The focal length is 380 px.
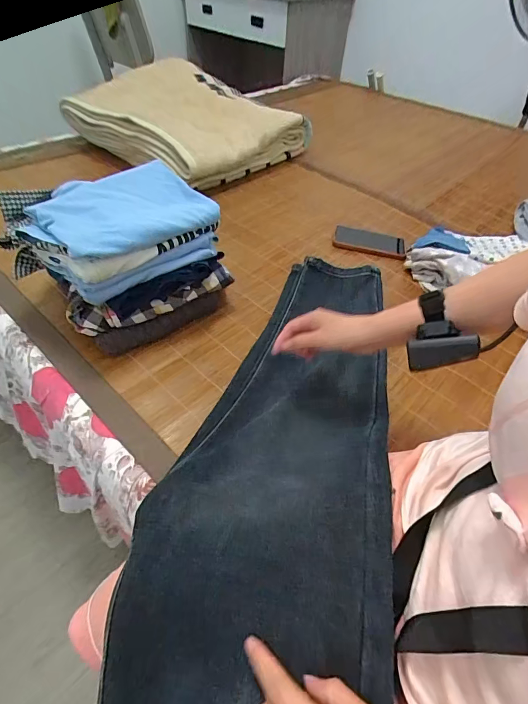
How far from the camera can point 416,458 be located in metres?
0.410

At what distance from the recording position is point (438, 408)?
0.582 m

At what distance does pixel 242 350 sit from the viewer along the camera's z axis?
63.2 centimetres

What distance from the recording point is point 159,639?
0.321 meters

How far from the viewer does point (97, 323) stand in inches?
22.93

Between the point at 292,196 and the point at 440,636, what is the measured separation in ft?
3.101

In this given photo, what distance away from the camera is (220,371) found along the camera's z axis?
598 mm

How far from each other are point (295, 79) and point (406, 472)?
5.820ft

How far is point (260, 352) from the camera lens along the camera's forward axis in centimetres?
59.4

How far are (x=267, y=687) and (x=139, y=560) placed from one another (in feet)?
0.485

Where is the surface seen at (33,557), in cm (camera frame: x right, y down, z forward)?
(-50.2, 44.6, 83.0)

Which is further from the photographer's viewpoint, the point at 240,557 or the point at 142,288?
the point at 142,288

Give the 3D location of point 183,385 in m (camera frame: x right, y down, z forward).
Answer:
(-0.121, 0.050, 0.575)

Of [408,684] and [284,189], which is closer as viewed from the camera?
[408,684]

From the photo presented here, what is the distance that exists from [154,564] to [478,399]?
0.515 m

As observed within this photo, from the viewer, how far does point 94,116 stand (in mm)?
1007

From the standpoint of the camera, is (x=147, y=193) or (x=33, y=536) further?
(x=33, y=536)

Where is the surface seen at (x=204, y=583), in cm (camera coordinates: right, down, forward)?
(-5.3, 20.5, 33.8)

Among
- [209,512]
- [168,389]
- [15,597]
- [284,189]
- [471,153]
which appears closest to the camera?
[209,512]

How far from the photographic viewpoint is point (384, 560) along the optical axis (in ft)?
1.054

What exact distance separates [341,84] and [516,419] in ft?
6.082

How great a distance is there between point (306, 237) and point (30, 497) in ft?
2.977

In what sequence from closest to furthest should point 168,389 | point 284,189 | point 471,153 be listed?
point 168,389 → point 284,189 → point 471,153
